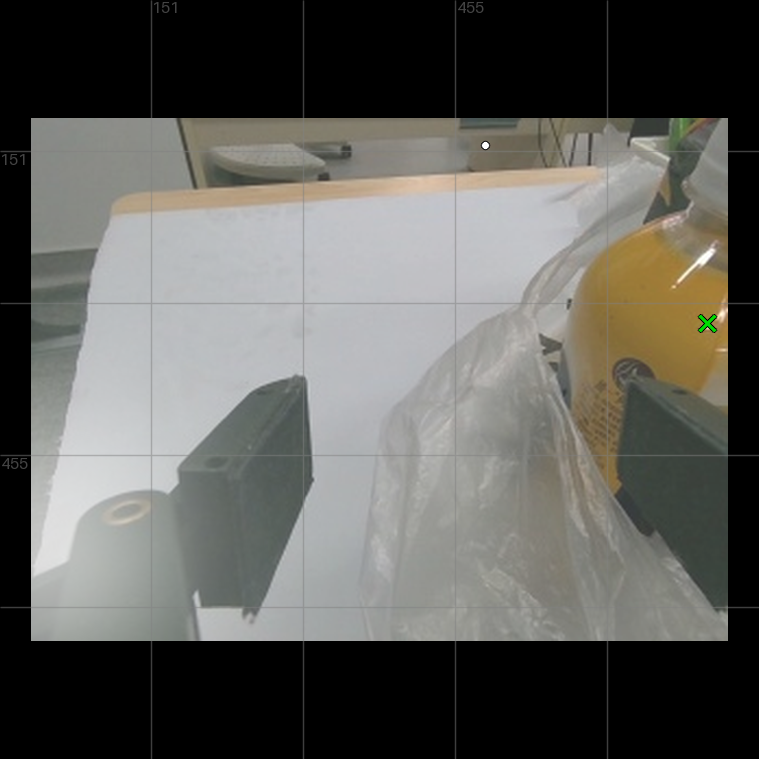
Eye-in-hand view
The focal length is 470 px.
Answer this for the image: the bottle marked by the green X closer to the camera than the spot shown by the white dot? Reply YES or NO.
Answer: YES
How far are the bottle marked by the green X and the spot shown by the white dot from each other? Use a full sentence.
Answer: The segment joining the bottle marked by the green X and the spot shown by the white dot has a length of 2.038 m.
